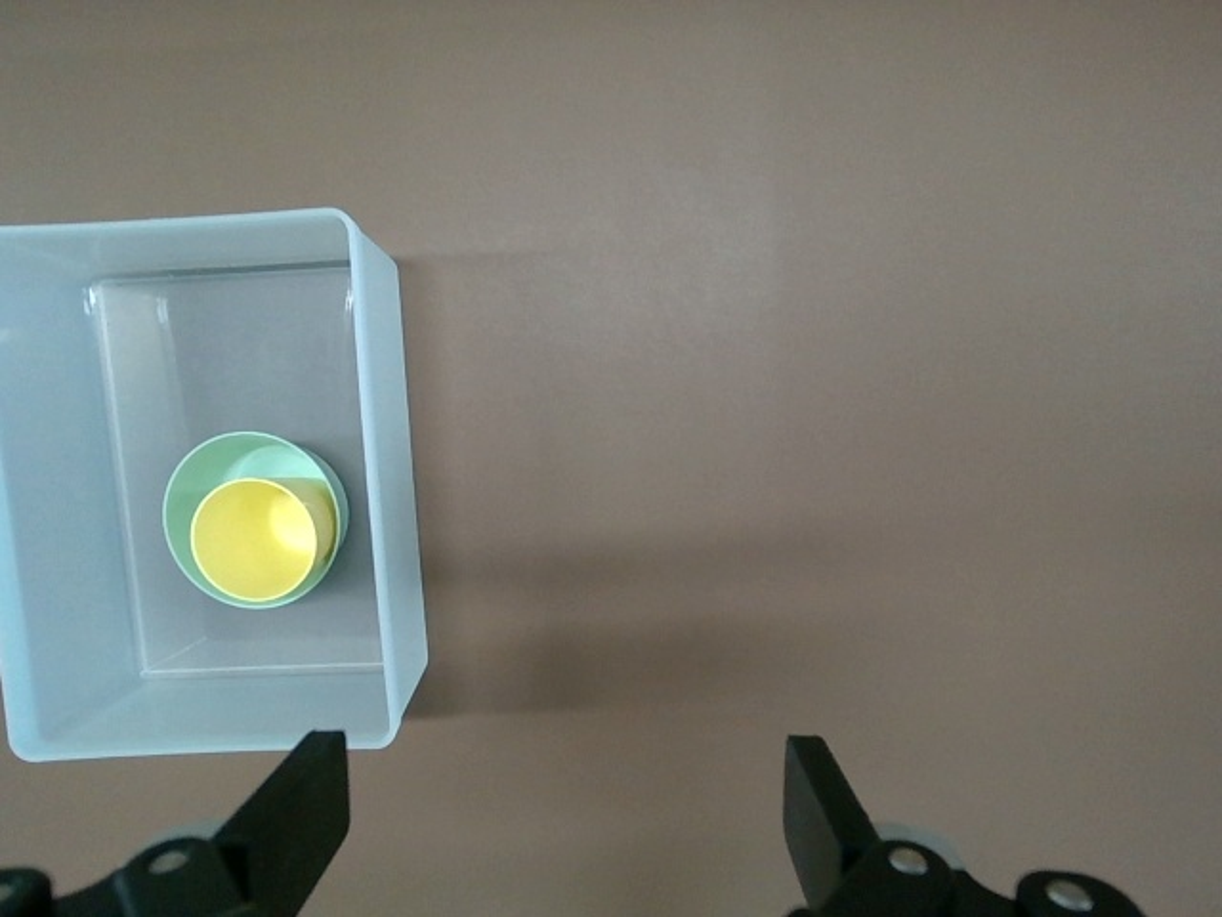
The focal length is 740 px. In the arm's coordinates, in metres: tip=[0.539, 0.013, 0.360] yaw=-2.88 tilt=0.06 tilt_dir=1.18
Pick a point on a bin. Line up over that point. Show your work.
Bin: pixel (382, 478)
Where the gripper would land: (622, 484)
Error right in the image ≈ -0.142 m
Error up in the image ≈ 0.018 m
Image right, in the arm's axes = (cos(yaw), sin(yaw)) = (cos(-2.88), sin(-2.88)) = (-0.966, -0.259)
Image up, in the arm's axes = (-sin(yaw), cos(yaw)) = (0.259, -0.966)
Move = error right * image right + error up * image up = -0.142 * (-0.966, -0.259) + 0.018 * (0.259, -0.966) = (0.142, 0.019) m
Target = tip + move = (0.539, 0.013) + (0.142, 0.019) = (0.681, 0.032) m
Length of the move = sqrt(0.142^2 + 0.019^2) = 0.143 m
Already lined up (within 0.02 m)? 0.143 >= 0.02, so no
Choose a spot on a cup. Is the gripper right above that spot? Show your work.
Cup: pixel (254, 535)
Where the gripper would land: (622, 484)
Error right in the image ≈ -0.238 m
Error up in the image ≈ -0.022 m
Image right, in the arm's axes = (cos(yaw), sin(yaw)) = (cos(-2.88), sin(-2.88)) = (-0.966, -0.259)
Image up, in the arm's axes = (-sin(yaw), cos(yaw)) = (0.259, -0.966)
Move = error right * image right + error up * image up = -0.238 * (-0.966, -0.259) + (-0.022) * (0.259, -0.966) = (0.224, 0.083) m
Target = tip + move = (0.539, 0.013) + (0.224, 0.083) = (0.763, 0.096) m
Length of the move = sqrt(0.224^2 + 0.083^2) = 0.239 m
Lined up (within 0.02 m)? 0.239 >= 0.02, so no
